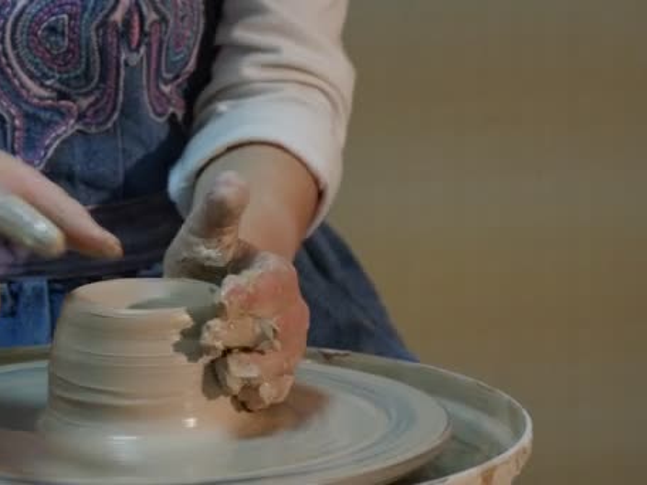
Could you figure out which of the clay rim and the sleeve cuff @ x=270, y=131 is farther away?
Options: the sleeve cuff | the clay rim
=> the sleeve cuff
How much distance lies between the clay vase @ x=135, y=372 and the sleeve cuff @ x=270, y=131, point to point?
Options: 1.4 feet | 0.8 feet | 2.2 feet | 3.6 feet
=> 1.4 feet
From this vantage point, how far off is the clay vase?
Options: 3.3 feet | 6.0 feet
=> 3.3 feet
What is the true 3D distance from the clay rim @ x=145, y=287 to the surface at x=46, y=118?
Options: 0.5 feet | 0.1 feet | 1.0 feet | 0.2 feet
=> 1.0 feet
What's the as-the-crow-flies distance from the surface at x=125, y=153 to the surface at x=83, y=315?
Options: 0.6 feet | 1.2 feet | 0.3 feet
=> 1.2 feet
